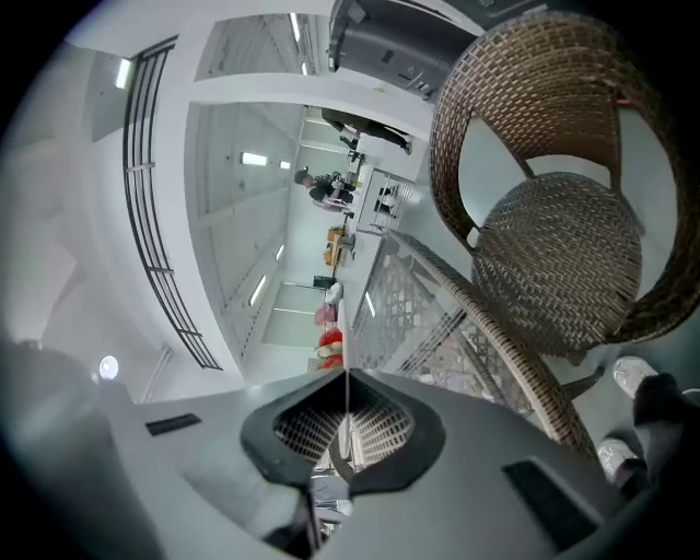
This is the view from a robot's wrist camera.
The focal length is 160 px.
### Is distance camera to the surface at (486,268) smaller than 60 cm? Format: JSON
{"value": true}

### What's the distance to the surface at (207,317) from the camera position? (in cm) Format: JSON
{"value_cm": 200.7}

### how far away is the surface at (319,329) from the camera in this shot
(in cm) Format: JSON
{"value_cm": 515.2}

